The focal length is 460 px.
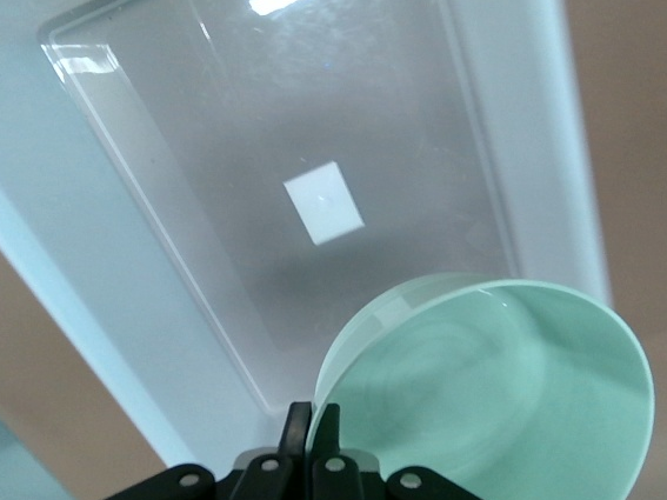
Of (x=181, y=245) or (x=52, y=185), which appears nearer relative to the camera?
(x=52, y=185)

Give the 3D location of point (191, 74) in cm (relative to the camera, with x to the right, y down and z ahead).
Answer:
(-8.0, -9.9, 25.9)

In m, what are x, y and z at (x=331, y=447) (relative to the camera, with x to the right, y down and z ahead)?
(-0.001, 0.057, 0.130)

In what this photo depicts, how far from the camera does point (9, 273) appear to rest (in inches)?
12.24

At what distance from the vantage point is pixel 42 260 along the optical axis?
0.22 meters

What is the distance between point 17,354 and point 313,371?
0.719 ft

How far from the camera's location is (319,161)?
0.28 m

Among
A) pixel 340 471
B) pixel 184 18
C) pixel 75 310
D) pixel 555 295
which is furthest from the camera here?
pixel 184 18

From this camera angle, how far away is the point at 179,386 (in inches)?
11.03

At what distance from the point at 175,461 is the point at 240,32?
0.25 m

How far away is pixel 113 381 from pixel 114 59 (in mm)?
177

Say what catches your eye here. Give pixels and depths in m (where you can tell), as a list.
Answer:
- clear plastic bin [527, 124]
- small white label [325, 202]: 0.288 m
- pale mint-green bowl [514, 406]: 0.197 m

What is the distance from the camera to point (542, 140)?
0.890 ft

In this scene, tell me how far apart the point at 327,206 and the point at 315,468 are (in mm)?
193

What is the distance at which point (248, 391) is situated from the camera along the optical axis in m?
0.34

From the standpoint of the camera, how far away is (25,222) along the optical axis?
21.2 cm

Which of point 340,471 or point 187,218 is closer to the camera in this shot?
point 340,471

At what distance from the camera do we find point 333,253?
0.30 meters
